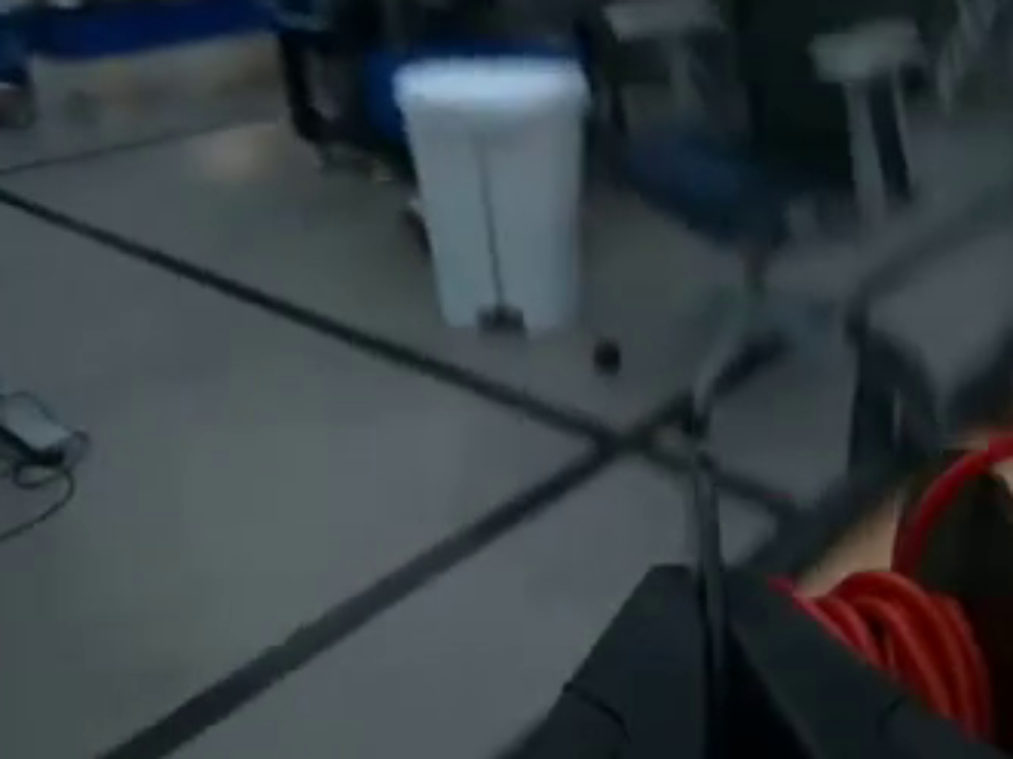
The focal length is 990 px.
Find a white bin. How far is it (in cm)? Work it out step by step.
Position in the image: (494, 111)
Endpoints: (491, 59), (491, 316)
Size in pixels = 316 - 59 = 257 px
Real size ≈ 62.9 cm
Distance from the camera = focal length * real size / size in pixels = 990 * 62.9 / 257 = 242.3 cm
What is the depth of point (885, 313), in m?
2.568
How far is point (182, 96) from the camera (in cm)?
486.7
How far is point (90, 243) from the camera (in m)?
3.279
